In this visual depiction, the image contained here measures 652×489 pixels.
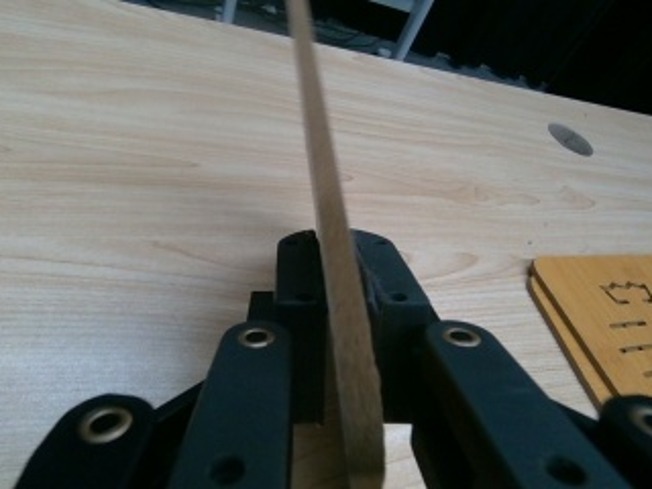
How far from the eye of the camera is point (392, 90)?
0.382m

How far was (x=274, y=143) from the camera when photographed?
0.278 m

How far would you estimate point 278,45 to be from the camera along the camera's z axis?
1.182 ft

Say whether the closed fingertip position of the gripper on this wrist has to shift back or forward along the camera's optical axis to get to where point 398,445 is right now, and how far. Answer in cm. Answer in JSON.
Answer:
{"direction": "forward", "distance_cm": 7.2}

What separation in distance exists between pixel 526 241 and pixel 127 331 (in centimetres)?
26.1

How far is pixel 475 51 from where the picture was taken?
207.1 cm

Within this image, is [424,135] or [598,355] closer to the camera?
[598,355]

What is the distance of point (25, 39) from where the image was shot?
0.828 ft

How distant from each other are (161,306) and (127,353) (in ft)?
0.081

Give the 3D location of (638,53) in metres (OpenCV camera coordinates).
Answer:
(0.771, -0.473, 1.162)

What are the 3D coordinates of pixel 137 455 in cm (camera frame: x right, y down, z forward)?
(-2.2, 2.5, 5.1)

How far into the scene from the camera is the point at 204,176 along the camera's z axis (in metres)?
0.238

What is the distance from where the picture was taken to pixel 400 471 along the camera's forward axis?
0.588ft

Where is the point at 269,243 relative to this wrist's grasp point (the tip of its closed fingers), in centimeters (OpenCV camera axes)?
(-2.9, -0.8, 11.2)

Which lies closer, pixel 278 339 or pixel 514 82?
pixel 278 339

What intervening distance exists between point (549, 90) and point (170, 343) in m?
1.460

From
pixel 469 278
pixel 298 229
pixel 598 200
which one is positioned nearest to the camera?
pixel 298 229

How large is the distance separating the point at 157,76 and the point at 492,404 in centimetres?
28.6

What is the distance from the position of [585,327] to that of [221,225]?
21.6cm

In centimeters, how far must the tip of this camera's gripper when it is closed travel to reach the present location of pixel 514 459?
6.9

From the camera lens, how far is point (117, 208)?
0.203 meters

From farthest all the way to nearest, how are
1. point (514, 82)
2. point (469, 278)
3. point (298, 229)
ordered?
point (514, 82)
point (469, 278)
point (298, 229)

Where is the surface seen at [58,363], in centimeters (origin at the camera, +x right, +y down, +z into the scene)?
(-9.8, 4.4, 15.2)

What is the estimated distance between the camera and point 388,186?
0.294 metres

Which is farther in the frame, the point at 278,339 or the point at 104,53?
the point at 104,53

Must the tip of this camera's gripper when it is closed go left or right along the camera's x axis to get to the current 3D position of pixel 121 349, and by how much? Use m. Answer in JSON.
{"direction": "left", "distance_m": 0.079}

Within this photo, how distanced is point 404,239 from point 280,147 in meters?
0.095
